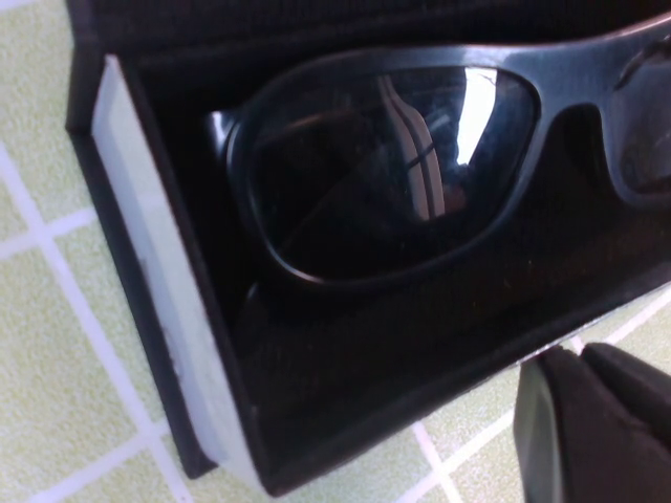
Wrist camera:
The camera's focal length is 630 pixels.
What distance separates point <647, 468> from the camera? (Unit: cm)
Around 7.3 centimetres.

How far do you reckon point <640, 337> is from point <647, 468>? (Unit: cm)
Around 8.6 centimetres.

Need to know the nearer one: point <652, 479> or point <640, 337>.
Point <652, 479>.

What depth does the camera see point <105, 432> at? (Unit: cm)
Around 9.7 centimetres.

